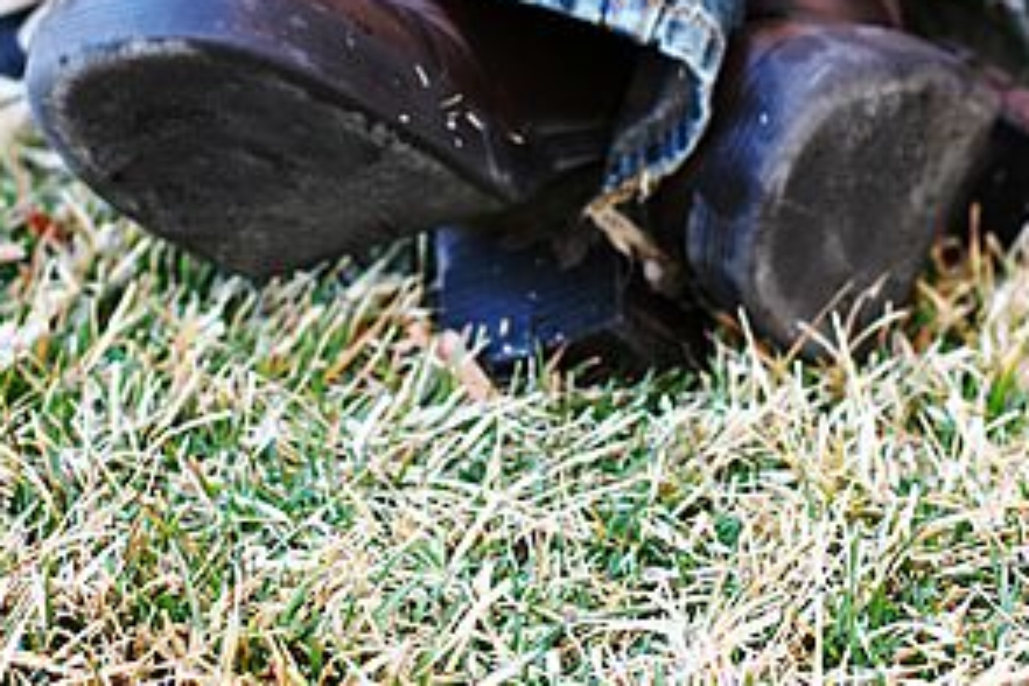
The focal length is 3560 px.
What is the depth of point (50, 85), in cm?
118.7
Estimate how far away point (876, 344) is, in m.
1.333
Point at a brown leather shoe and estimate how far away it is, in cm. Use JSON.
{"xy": [309, 96], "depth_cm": 118.8}
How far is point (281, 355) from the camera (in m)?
1.300
